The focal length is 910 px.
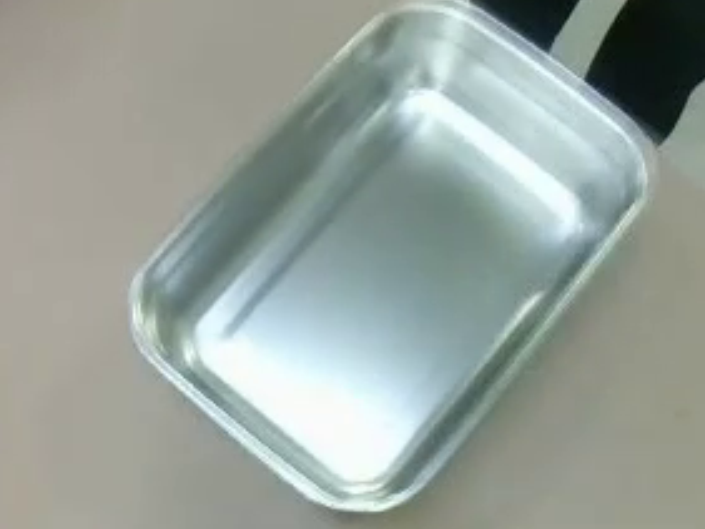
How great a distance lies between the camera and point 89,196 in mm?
386

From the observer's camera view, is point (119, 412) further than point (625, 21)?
No

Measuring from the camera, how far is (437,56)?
37.5 centimetres

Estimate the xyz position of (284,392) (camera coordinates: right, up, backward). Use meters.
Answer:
(-0.027, -0.051, -0.359)

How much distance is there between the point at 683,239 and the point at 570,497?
0.128 m

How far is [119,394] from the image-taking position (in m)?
0.359

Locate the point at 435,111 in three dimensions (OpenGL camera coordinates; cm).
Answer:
(3.6, 6.8, -39.7)

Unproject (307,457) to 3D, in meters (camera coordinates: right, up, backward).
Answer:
(-0.018, -0.075, -0.348)

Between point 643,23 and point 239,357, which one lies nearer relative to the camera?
point 239,357

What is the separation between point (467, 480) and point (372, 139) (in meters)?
0.151

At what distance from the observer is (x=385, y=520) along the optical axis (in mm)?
346

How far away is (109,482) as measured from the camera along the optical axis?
0.347m

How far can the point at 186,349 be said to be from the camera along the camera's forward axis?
0.357m

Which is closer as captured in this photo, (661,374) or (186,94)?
(661,374)

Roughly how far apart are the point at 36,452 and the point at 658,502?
10.18 inches

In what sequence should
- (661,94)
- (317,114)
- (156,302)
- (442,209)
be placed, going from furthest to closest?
(661,94) > (442,209) > (317,114) > (156,302)

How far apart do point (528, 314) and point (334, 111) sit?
4.49 inches

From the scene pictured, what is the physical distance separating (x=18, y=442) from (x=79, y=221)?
0.322 feet

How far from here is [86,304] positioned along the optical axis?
0.371 meters

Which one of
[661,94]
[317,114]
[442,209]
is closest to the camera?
[317,114]

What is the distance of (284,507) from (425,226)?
0.131 m

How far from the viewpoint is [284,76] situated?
0.406 metres

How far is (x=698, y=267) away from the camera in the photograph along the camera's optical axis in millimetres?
385
